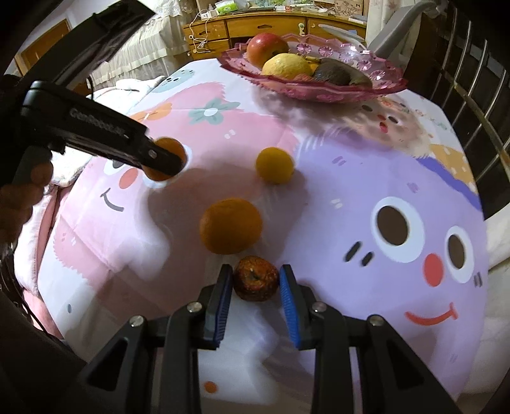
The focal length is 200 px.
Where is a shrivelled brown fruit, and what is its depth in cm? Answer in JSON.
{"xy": [256, 279], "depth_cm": 11.2}
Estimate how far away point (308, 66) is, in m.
0.19
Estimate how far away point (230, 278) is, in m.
0.11
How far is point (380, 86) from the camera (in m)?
0.19
